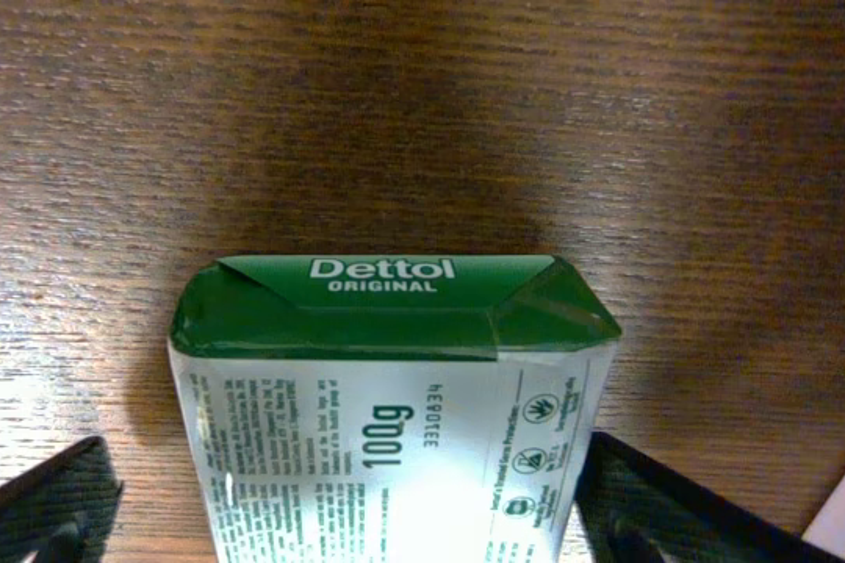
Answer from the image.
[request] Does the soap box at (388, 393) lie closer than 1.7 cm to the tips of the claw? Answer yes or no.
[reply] no
